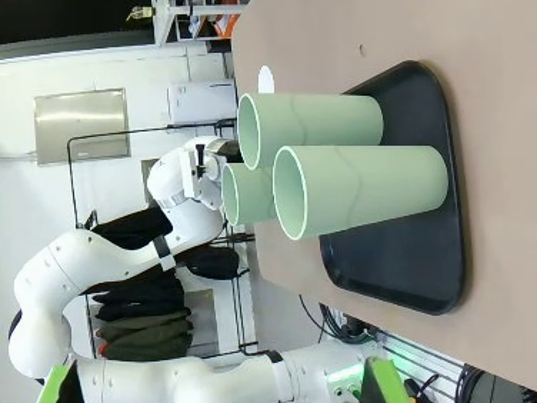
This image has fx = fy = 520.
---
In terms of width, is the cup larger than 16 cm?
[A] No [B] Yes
A
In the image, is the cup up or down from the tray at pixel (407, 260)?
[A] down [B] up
B
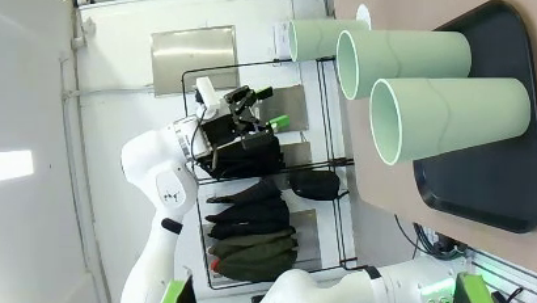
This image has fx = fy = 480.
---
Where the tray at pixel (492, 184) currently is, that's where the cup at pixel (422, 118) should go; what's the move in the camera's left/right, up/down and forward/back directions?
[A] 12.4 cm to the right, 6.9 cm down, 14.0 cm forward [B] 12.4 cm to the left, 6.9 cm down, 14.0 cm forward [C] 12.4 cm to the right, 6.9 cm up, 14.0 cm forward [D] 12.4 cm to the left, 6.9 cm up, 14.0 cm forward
A
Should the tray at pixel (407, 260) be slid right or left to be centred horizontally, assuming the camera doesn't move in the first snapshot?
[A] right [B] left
B
